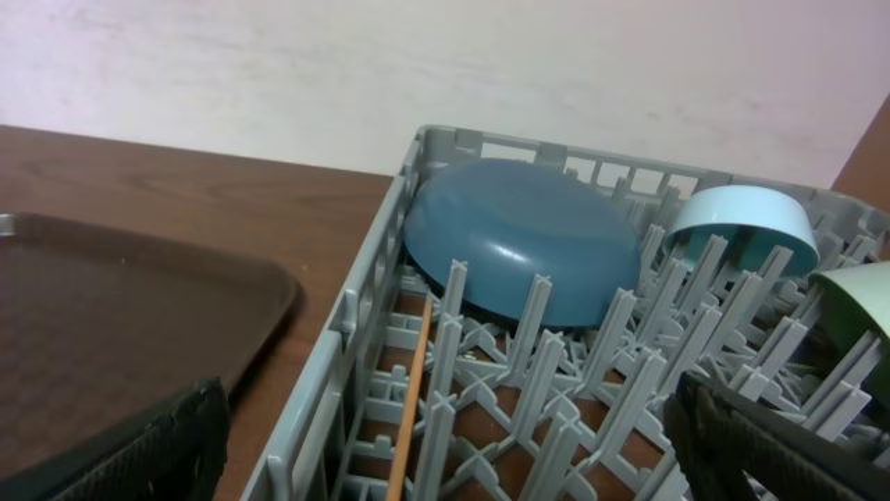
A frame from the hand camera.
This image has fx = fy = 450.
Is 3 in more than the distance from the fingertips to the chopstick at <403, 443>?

nope

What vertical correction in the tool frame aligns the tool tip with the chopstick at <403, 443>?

down by 5.2 in

